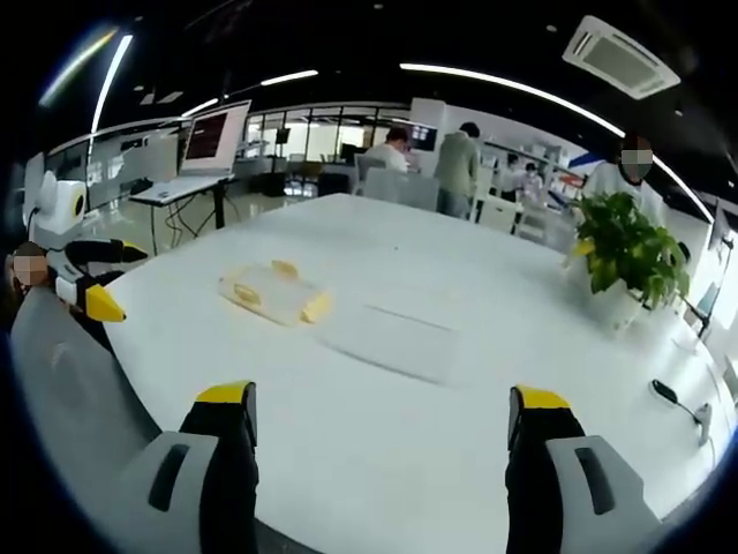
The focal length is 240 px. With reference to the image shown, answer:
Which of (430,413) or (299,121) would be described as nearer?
(430,413)

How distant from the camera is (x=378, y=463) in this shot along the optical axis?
0.17 meters

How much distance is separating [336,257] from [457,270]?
28.0 cm

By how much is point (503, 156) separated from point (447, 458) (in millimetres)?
5532

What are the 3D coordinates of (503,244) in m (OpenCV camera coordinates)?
(0.485, -0.144, 0.855)

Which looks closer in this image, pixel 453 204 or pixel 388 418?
pixel 388 418

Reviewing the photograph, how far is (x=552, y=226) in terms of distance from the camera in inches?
84.36

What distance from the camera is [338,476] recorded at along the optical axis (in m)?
0.16

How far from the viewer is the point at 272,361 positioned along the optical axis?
256mm

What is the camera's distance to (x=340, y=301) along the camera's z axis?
1.257ft

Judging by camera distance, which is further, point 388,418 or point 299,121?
point 299,121

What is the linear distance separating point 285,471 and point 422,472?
120mm

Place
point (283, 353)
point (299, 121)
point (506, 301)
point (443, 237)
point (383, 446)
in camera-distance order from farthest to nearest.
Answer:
point (299, 121) → point (443, 237) → point (506, 301) → point (283, 353) → point (383, 446)

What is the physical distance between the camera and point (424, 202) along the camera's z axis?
1444mm

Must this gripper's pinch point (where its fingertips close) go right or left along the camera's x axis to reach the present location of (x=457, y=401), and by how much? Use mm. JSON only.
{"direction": "right", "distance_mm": 78}

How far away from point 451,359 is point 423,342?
0.05 m

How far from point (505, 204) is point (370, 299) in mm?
3142

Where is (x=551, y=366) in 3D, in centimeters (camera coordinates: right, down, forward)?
(27.4, 13.5, 29.8)

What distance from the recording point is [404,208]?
111.0cm

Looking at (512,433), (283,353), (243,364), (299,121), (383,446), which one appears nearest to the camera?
(512,433)

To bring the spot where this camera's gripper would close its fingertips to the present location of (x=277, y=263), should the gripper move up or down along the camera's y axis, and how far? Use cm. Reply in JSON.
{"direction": "up", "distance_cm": 8.6}

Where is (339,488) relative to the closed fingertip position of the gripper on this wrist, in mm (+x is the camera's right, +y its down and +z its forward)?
(-43, 116, 18)

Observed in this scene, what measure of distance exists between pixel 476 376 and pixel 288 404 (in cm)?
22.6

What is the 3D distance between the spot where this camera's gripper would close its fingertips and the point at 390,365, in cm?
16.2

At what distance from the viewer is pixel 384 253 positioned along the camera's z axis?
22.83 inches

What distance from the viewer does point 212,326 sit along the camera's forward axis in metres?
0.28

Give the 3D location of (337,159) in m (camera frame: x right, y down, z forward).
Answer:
(-0.845, -2.494, 4.545)
